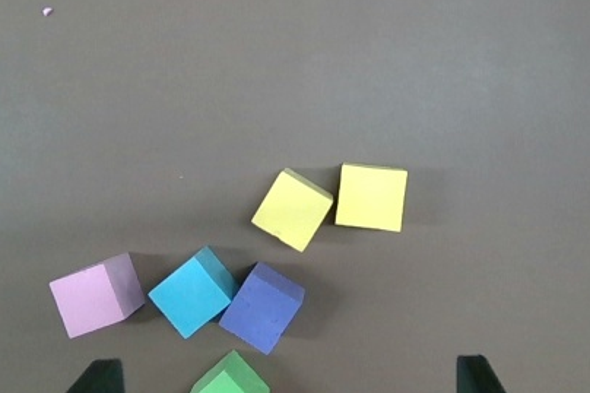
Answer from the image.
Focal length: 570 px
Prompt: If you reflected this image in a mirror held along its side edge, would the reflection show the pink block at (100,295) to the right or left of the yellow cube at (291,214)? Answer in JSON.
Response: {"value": "right"}

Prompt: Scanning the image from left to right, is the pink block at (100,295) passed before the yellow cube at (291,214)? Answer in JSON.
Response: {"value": "yes"}

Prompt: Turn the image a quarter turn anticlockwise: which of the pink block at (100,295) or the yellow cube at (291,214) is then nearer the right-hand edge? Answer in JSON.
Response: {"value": "the pink block"}

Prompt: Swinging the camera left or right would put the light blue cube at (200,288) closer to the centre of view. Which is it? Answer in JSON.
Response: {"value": "left"}

